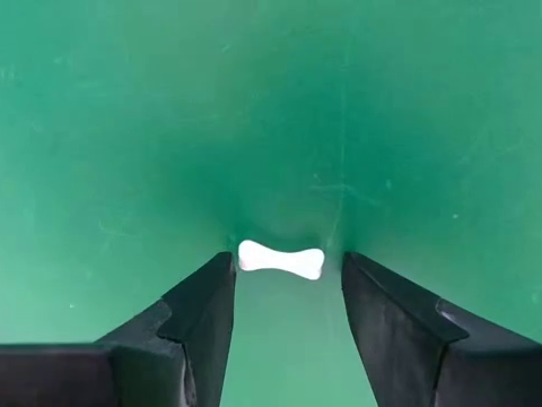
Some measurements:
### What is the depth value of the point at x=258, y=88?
93mm

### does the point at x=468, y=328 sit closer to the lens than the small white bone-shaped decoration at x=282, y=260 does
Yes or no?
Yes

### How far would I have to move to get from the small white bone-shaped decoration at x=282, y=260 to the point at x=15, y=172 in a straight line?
85mm

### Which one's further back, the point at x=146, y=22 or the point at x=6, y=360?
The point at x=146, y=22

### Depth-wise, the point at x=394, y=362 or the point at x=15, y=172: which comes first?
The point at x=394, y=362

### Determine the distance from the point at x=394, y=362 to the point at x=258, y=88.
70mm

